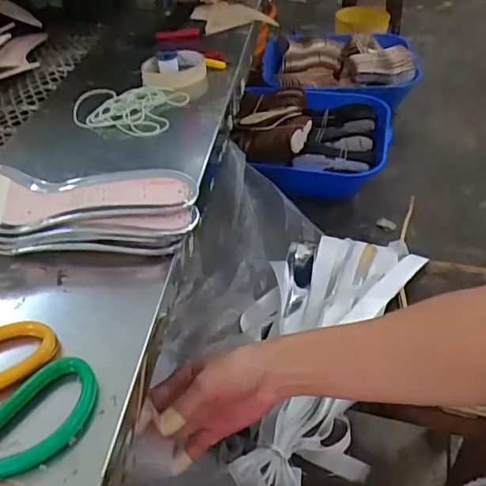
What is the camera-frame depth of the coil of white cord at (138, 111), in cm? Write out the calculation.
Opposite edges: (74, 104), (187, 104)
Physical span across the view ~ 13.4 cm
Apparent span = 187 - 74 = 113 px
Focal length ~ 520 px
Depth = focal length * physical span / apparent span = 520 * 13.4 / 113 = 61.7 cm
